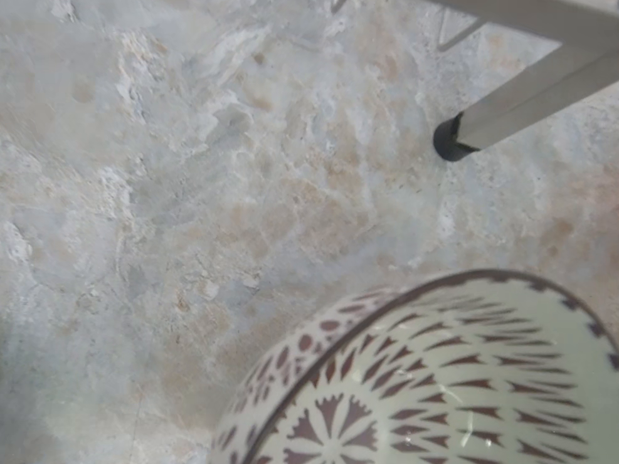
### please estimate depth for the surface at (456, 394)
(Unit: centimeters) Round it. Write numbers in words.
Fourteen centimetres

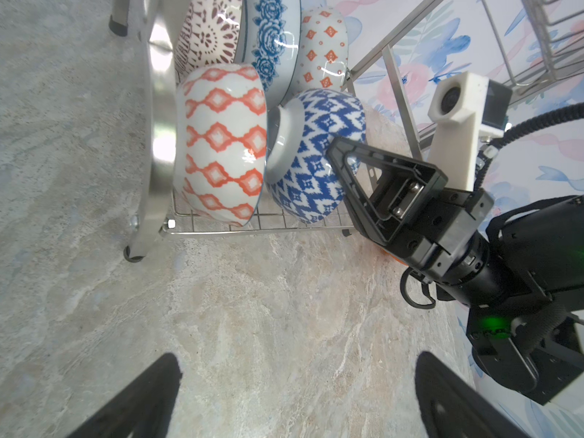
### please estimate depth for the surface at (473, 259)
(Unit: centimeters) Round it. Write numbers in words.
Nineteen centimetres

